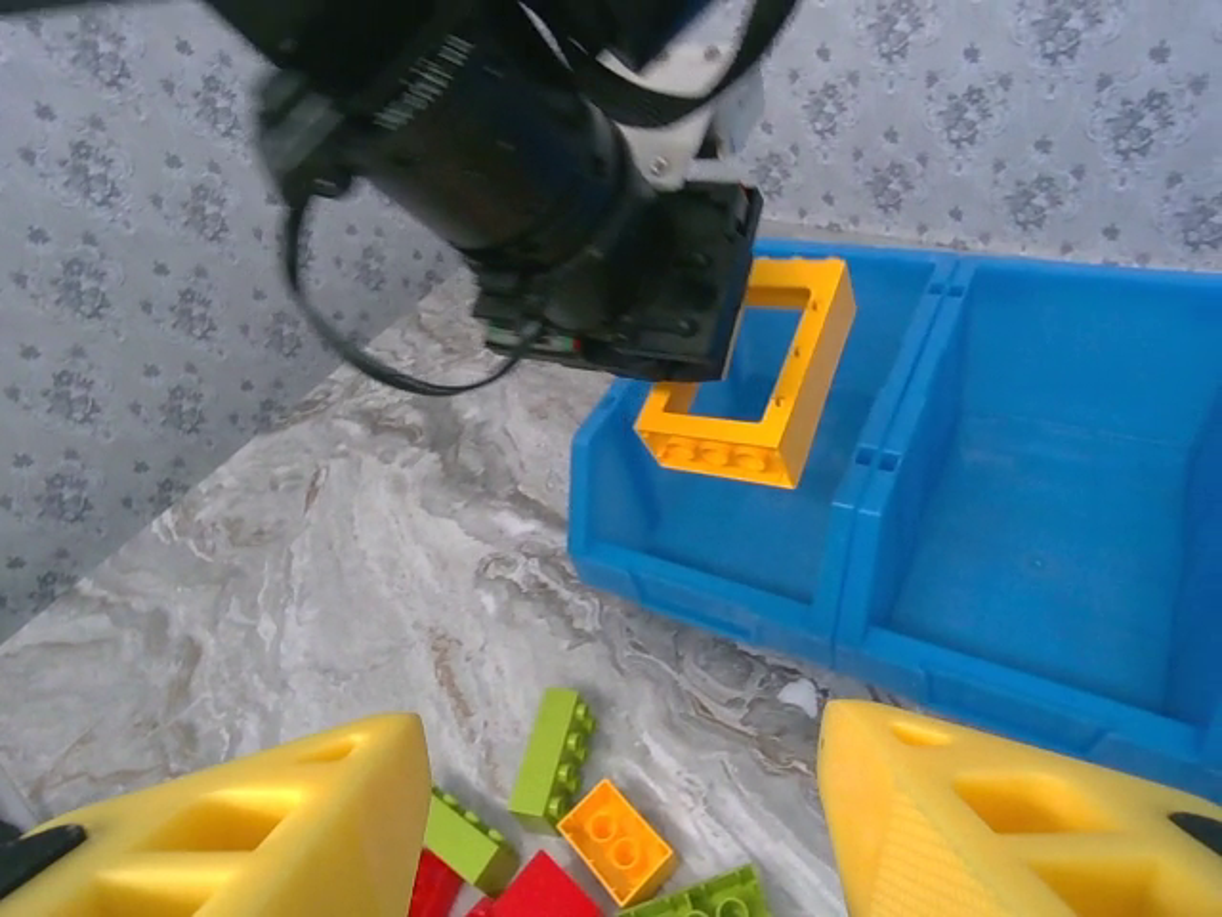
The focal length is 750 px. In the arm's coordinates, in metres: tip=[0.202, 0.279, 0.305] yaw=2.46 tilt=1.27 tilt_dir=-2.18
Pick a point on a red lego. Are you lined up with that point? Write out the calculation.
Red lego: pixel (440, 887)
Spot straight below the gripper: below the picture
Error right in the picture ≈ -0.150 m
Error up in the picture ≈ 0.074 m
Picture right, in the arm's axes = (cos(yaw), sin(yaw)) = (cos(2.46), sin(2.46)) = (-0.777, 0.630)
Picture up, in the arm's axes = (-sin(yaw), cos(yaw)) = (-0.630, -0.777)
Move = error right × picture right + error up × picture up = -0.150 × (-0.777, 0.630) + 0.074 × (-0.630, -0.777) = (0.070, -0.152) m
Target = tip + move = (0.202, 0.279) + (0.070, -0.152) = (0.272, 0.127) m
Length of the move = √(0.070² + (-0.152)²) = 0.167 m
Lined up (within 0.02 m)? 0.167 ≥ 0.02, so no
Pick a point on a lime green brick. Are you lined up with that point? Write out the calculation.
Lime green brick: pixel (548, 774)
Spot straight below the gripper: below the picture
Error right in the picture ≈ -0.095 m
Error up in the picture ≈ 0.116 m
Picture right, in the arm's axes = (cos(yaw), sin(yaw)) = (cos(2.46), sin(2.46)) = (-0.777, 0.630)
Picture up, in the arm's axes = (-sin(yaw), cos(yaw)) = (-0.630, -0.777)
Move = error right × picture right + error up × picture up = -0.095 × (-0.777, 0.630) + 0.116 × (-0.630, -0.777) = (0.001, -0.150) m
Target = tip + move = (0.202, 0.279) + (0.001, -0.150) = (0.203, 0.129) m
Length of the move = √(0.001² + (-0.150)²) = 0.150 m
Lined up (within 0.02 m)? 0.150 ≥ 0.02, so no
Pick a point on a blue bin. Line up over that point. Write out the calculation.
Blue bin: pixel (736, 558)
Spot straight below the gripper: below the picture
Error right in the picture ≈ 0.009 m
Error up in the picture ≈ 0.247 m
Picture right, in the arm's axes = (cos(yaw), sin(yaw)) = (cos(2.46), sin(2.46)) = (-0.777, 0.630)
Picture up, in the arm's axes = (-sin(yaw), cos(yaw)) = (-0.630, -0.777)
Move = error right × picture right + error up × picture up = 0.009 × (-0.777, 0.630) + 0.247 × (-0.630, -0.777) = (-0.163, -0.186) m
Target = tip + move = (0.202, 0.279) + (-0.163, -0.186) = (0.039, 0.093) m
Length of the move = √((-0.163)² + (-0.186)²) = 0.247 m
Already lined up (within 0.02 m)? 0.247 ≥ 0.02, so no
